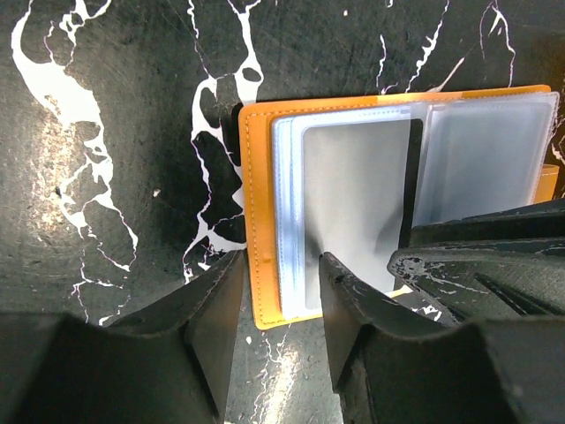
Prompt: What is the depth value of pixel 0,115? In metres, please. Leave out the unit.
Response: 0.108

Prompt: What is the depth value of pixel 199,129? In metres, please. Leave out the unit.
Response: 0.128

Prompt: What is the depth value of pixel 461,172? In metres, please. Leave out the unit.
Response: 0.158

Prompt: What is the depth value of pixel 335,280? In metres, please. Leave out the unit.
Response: 0.108

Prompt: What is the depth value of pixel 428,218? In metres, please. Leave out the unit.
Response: 0.164

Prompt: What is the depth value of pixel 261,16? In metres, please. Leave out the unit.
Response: 0.122

